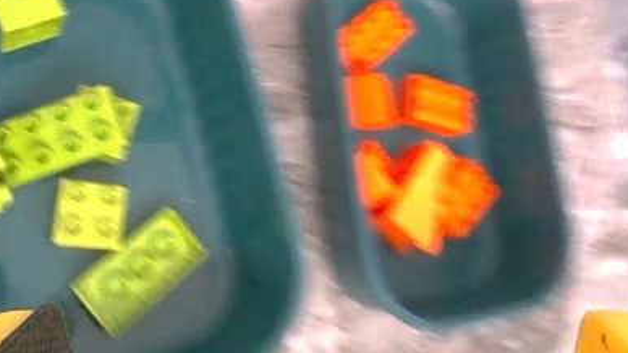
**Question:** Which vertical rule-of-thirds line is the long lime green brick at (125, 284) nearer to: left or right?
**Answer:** left

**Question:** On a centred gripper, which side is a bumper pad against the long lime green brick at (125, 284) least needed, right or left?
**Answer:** right

